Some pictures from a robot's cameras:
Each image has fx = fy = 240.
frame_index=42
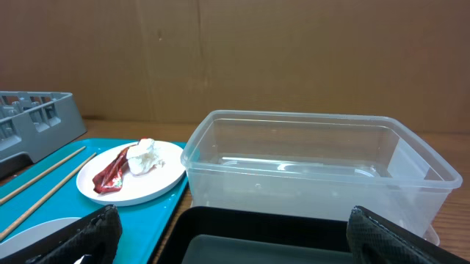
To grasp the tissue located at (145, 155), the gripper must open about 58 mm.
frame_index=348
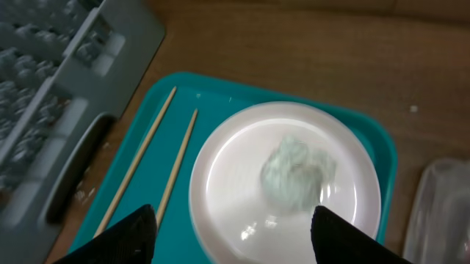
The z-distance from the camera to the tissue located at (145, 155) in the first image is 424 mm.
